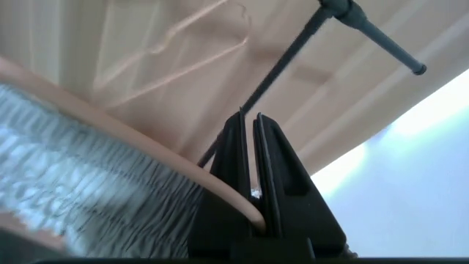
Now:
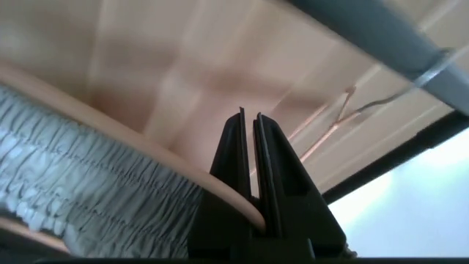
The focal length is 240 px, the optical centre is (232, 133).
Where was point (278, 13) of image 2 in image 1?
out of view
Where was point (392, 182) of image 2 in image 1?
[368, 150]
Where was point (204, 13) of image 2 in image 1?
out of view
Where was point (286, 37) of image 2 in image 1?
out of view
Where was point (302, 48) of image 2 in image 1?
out of view
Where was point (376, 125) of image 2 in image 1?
[347, 86]
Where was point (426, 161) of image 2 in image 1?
[398, 129]
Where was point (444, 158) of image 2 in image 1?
[414, 125]
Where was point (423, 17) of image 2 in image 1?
out of view
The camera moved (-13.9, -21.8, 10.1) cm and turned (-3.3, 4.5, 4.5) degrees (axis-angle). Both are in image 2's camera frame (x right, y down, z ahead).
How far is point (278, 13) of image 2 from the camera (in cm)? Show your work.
Match in image 1: out of view, so can't triangulate
Estimated depth: about 36.5 cm
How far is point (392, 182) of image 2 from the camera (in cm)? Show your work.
Match in image 1: (368, 150)
Lens distortion: small
With the camera's turn undone = (368, 150) rotated by (3.3, -4.5, -4.5) degrees = (344, 126)
Parallax in y = 126 - 182 = -56 px
Pixels from centre = 126 - 133 = -7 px
Depth = (focal length * move down - pixels from centre * move ahead) / parallax = (240 * (-21.8) - (-7) * 10.1) / (-56) = (-5232 - (-70.7)) / (-56) = -5161.3 / (-56) = 92.2 cm
